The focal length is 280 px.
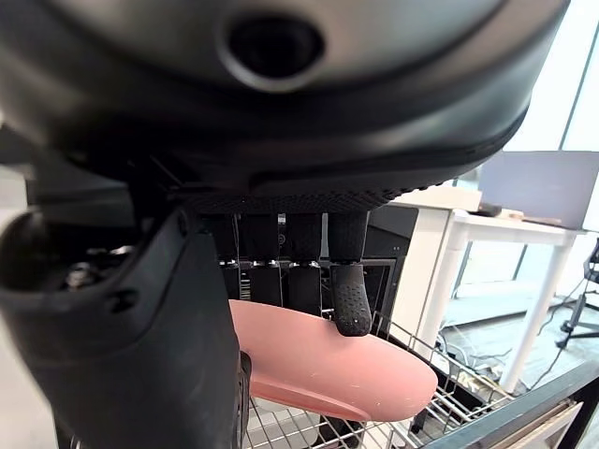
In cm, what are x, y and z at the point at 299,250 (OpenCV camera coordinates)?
(0.0, 0.7, 13.5)

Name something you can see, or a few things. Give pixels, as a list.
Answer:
- pink plate (329, 368)

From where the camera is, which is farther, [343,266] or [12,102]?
[343,266]

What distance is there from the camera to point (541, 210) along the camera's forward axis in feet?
3.356

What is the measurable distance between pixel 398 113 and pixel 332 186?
24 mm

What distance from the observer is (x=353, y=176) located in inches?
2.47

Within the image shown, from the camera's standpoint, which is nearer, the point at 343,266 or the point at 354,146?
the point at 354,146

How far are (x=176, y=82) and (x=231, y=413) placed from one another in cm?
7.1

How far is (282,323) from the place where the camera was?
0.116m

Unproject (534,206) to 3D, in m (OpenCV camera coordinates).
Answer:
(0.872, -0.110, 1.039)

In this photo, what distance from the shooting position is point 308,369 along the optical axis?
0.112 m

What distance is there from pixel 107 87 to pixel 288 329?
98 mm

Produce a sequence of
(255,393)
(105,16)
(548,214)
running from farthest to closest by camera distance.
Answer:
(548,214) → (255,393) → (105,16)

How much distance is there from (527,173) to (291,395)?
4.284 feet

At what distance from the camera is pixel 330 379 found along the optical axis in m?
0.112

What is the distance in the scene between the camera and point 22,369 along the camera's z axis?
1.164ft

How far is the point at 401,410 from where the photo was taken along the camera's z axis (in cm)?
11.7

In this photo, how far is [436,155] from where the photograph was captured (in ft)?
0.197
